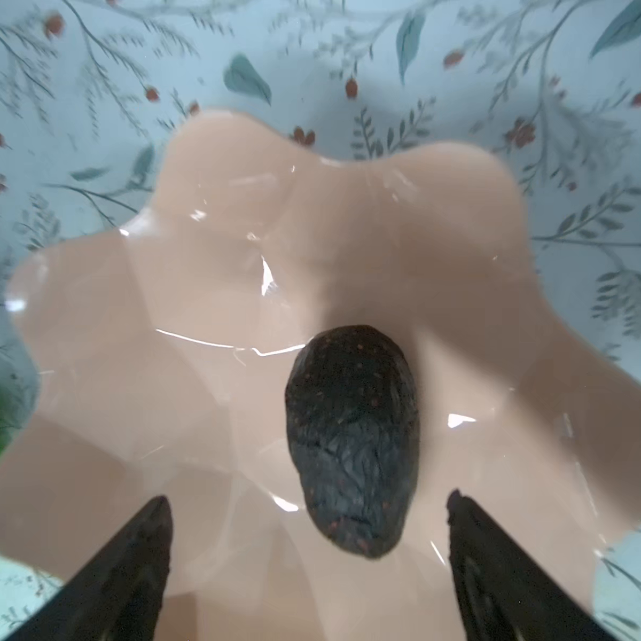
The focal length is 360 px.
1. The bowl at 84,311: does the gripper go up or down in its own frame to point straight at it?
up
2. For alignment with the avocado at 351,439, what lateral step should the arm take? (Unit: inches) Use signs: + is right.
0.5
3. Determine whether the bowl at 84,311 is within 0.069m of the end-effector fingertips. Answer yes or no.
No.
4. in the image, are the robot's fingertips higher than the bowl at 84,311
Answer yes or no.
No.
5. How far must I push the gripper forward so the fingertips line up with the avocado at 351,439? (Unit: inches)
1.3
